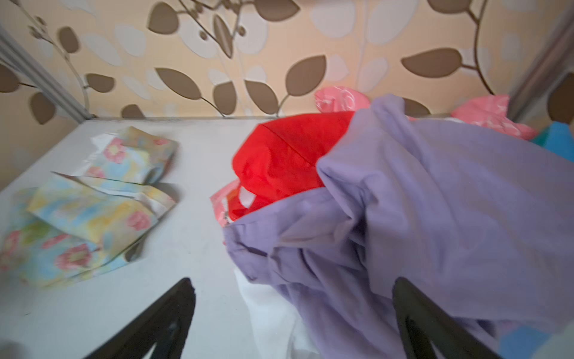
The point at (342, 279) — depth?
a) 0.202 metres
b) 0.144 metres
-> a)
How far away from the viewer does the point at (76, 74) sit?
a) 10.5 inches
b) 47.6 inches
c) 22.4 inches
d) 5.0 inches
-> c)
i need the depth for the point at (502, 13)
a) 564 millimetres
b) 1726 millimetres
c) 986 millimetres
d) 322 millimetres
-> d)
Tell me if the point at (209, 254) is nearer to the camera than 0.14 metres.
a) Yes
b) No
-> b)
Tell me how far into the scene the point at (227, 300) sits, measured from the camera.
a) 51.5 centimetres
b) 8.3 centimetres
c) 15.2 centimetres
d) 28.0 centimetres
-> d)
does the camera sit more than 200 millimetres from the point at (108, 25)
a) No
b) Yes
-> b)
